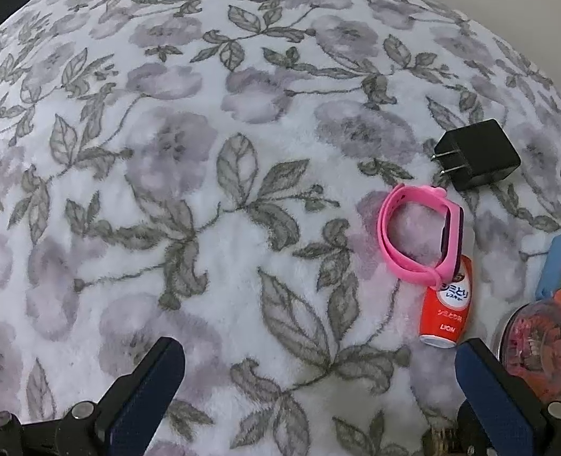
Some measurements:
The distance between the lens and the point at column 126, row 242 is 186 mm.
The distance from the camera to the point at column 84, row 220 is 190 mm.
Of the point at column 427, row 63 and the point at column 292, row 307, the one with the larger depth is the point at column 427, row 63.
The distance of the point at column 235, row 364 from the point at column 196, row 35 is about 276 mm.
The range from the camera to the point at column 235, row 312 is 174 mm.
